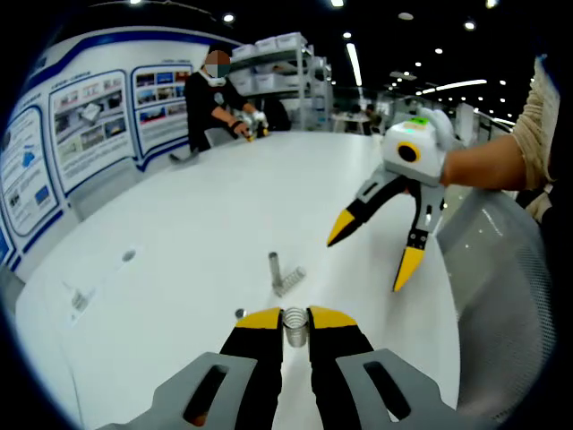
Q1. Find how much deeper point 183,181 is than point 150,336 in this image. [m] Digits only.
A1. 0.484

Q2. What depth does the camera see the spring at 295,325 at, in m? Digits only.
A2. 0.107

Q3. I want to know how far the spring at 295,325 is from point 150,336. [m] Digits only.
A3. 0.218

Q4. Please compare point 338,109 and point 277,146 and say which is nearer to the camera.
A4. point 277,146

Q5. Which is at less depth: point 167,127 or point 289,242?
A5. point 289,242

